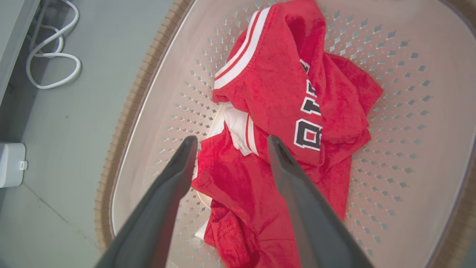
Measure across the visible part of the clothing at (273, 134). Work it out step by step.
Physical size ≈ 18.3 cm
Edges: (215, 119), (352, 155)
Size in pixels = √((352 - 215)² + (155 - 119)²) = 142 px
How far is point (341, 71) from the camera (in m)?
0.190
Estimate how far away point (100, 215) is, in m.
0.146
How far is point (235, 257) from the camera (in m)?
0.182
